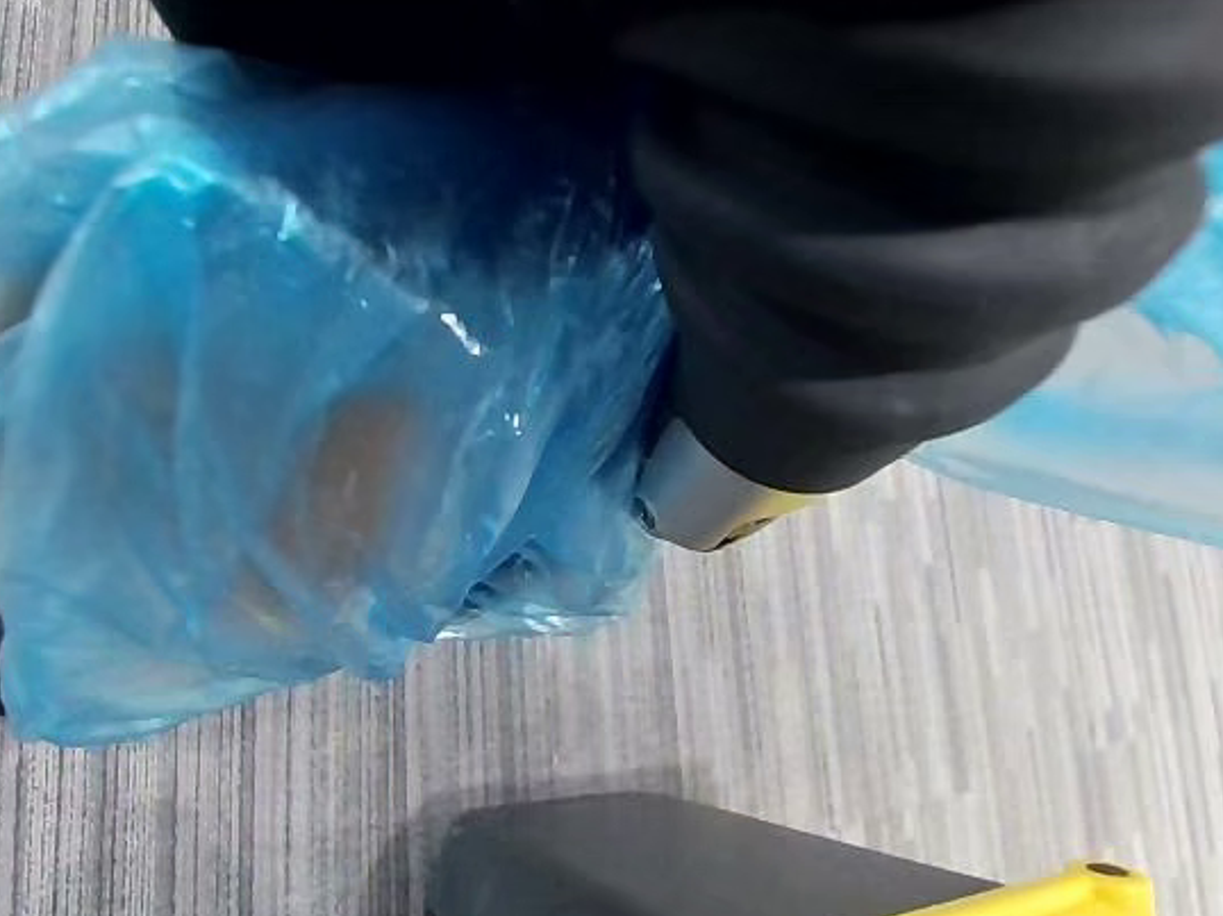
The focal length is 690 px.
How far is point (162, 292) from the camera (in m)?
0.088
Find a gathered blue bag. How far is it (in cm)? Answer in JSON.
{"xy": [305, 348], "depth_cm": 8.9}
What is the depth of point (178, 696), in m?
0.106
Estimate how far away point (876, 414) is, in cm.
6.8
